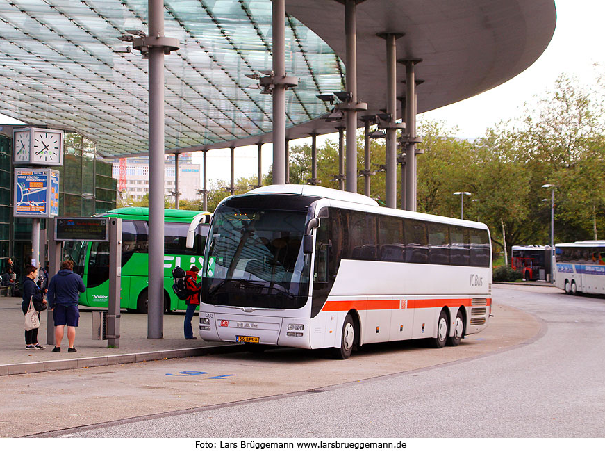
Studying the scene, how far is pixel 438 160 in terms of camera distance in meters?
76.7

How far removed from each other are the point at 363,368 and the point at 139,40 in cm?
856

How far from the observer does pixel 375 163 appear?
7353cm

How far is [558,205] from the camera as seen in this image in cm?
7031

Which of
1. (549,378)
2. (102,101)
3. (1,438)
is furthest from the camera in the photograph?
(102,101)

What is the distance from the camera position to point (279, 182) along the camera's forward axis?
2268cm

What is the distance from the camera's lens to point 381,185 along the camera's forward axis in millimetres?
71977

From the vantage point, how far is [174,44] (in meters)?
17.6

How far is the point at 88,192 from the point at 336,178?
14585 mm

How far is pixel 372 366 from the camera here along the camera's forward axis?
15.7 m

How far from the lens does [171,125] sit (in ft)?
184

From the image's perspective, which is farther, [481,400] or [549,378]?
[549,378]

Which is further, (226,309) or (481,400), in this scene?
(226,309)

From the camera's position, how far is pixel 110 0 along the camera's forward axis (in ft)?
95.5

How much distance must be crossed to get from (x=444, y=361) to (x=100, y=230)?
25.0 feet

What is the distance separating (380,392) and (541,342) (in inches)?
500

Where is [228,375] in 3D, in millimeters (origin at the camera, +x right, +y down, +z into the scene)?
(-1187, 2396, 13110)

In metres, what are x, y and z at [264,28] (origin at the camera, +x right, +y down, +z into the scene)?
(-1.52, -7.89, 32.45)

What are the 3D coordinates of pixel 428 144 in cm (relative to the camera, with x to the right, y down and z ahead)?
(1184, -768, 7648)

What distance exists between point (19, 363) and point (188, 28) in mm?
22412

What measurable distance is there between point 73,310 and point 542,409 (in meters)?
8.86

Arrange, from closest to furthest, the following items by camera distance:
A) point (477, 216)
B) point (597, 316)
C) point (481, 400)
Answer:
1. point (481, 400)
2. point (597, 316)
3. point (477, 216)

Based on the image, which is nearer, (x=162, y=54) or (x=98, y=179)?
(x=162, y=54)
